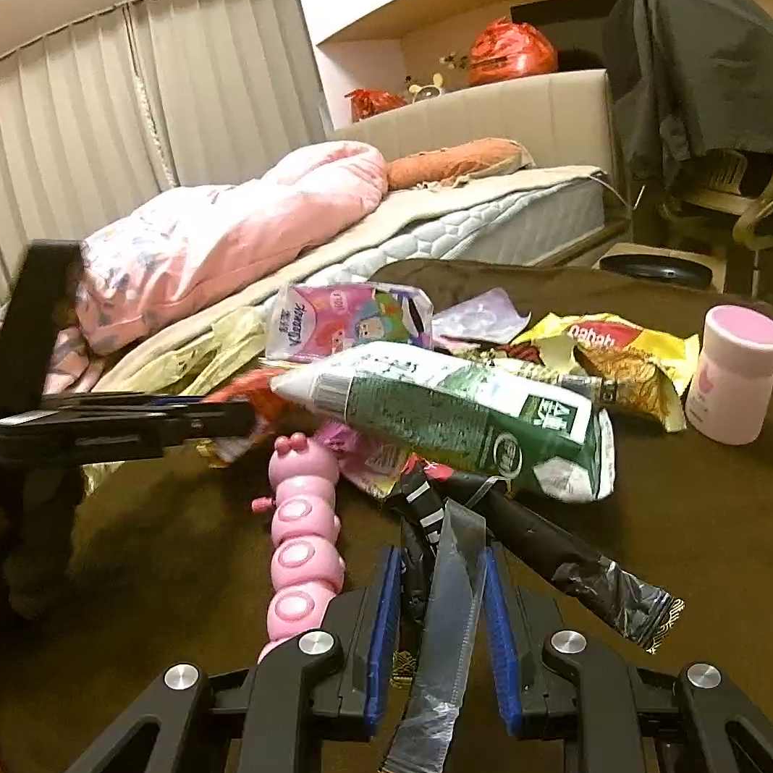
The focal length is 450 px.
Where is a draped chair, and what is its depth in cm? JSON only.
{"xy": [750, 127], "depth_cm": 55.2}
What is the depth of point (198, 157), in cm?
189.4
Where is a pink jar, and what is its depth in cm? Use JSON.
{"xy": [736, 373], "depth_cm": 19.9}
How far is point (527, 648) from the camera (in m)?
0.077
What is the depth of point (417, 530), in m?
0.122
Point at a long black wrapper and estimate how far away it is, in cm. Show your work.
Position in the image: (584, 569)
Edges: (542, 578), (569, 533)
Apparent span = √((569 − 542)² + (578 − 533)²) = 52 px
True span ≈ 1.5 cm
Depth = focal length × true span ÷ apparent span = 450 × 1.5 ÷ 52 = 13.0 cm
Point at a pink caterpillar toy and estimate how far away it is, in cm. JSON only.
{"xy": [299, 540], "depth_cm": 18.6}
